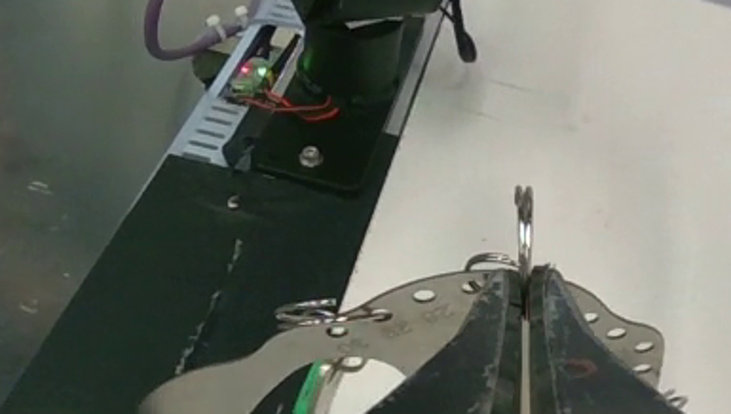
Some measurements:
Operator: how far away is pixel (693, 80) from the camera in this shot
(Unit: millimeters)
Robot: 635 millimeters.
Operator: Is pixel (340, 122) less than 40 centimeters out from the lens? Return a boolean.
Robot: False
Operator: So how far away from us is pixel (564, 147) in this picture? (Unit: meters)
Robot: 0.56 meters.
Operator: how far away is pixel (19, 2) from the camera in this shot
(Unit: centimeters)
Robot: 60 centimeters.
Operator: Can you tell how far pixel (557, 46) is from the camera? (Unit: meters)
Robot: 0.64 meters.
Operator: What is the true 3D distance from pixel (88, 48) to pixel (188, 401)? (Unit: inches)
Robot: 11 inches.
